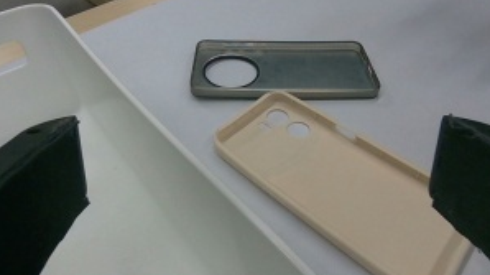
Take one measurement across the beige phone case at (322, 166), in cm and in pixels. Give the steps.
Actual size ≈ 17.1 cm
Edges: (247, 110), (460, 270)
Size in pixels = √((460 - 247)² + (270 - 110)²) = 266 px
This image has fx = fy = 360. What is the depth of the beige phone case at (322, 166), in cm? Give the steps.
Depth = focal length × actual size / size in pixels = 360 × 17.1 / 266 = 23.1 cm
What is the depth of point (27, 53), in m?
0.267
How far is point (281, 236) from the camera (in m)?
0.216
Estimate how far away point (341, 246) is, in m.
0.208
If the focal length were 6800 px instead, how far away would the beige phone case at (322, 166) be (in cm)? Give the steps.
Depth = focal length × actual size / size in pixels = 6800 × 17.1 / 266 = 437.1 cm
